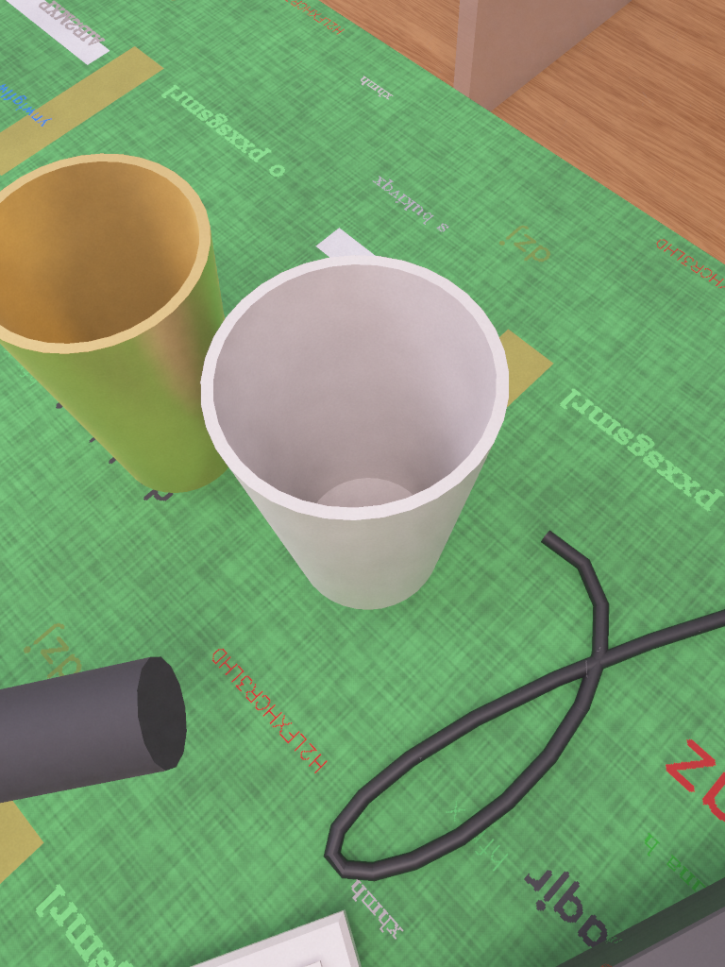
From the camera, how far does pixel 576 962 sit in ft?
0.753

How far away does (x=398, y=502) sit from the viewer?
0.182 meters

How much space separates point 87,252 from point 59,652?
0.440 ft

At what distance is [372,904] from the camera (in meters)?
0.247

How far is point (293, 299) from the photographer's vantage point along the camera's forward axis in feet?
0.707

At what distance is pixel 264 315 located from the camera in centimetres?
21.3

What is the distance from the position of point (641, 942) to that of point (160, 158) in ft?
1.171

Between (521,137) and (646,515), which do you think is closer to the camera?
(646,515)

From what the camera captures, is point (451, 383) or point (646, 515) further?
point (646, 515)

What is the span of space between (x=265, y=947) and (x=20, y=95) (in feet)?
1.269

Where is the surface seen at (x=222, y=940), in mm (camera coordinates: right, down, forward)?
(-42, 136, 244)

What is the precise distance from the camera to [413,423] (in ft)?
0.860

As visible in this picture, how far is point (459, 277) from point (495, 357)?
0.157 m

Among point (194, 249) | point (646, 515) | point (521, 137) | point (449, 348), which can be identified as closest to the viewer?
point (449, 348)

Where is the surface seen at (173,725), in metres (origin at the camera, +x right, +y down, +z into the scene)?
(-0.037, 0.048, 0.162)

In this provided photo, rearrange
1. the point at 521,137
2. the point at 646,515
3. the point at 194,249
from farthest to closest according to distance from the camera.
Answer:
the point at 521,137 > the point at 646,515 > the point at 194,249

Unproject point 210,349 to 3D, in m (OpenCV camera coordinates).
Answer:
(-0.037, -0.033, 0.201)

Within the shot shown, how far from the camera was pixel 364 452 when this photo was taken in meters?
0.287

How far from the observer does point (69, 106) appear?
395 millimetres

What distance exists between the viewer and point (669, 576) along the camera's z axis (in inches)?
11.25

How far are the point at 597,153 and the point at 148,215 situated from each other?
4.854 ft

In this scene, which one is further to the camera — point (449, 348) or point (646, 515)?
point (646, 515)

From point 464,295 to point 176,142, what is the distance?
238 millimetres
